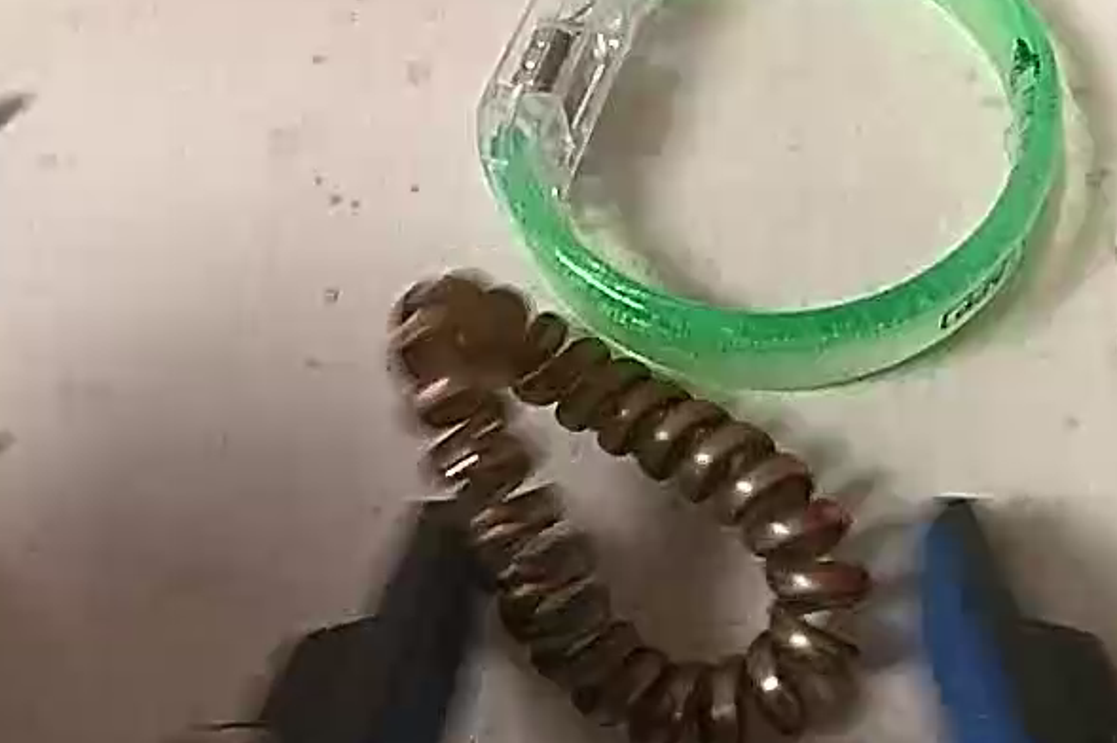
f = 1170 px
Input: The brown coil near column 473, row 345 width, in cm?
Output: 3.5 centimeters.
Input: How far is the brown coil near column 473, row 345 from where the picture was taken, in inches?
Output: 5.4 inches.
